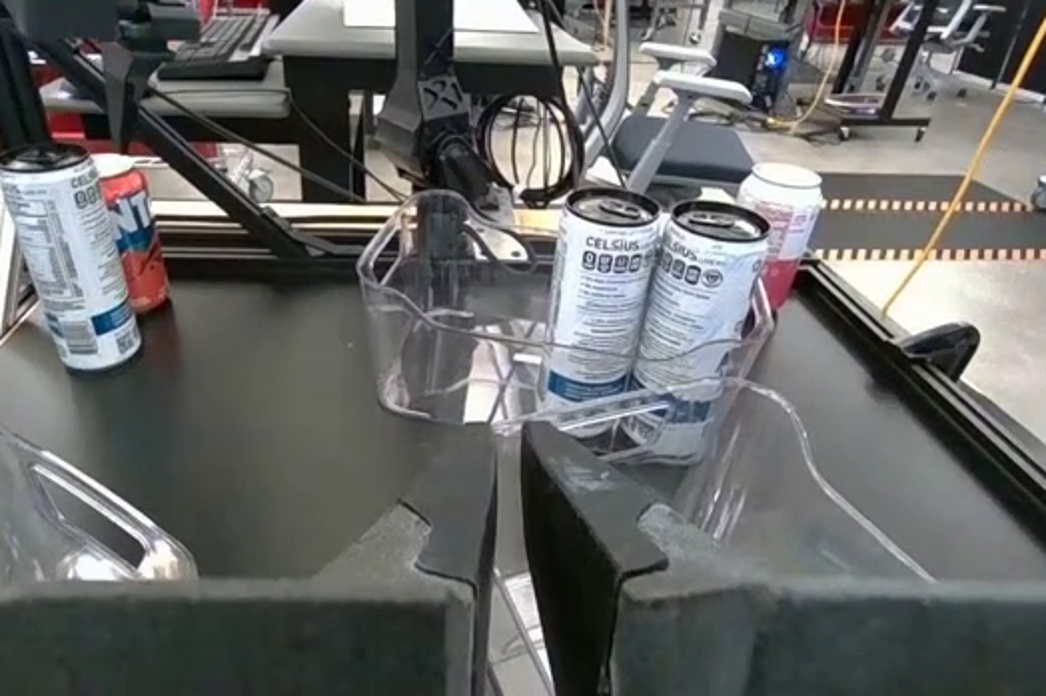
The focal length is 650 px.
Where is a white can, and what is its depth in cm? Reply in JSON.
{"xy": [48, 184], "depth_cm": 41.1}
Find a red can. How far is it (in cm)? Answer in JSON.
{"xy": [124, 186], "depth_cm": 49.8}
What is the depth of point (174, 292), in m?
0.587
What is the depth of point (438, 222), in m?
0.533
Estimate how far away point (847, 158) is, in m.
3.793
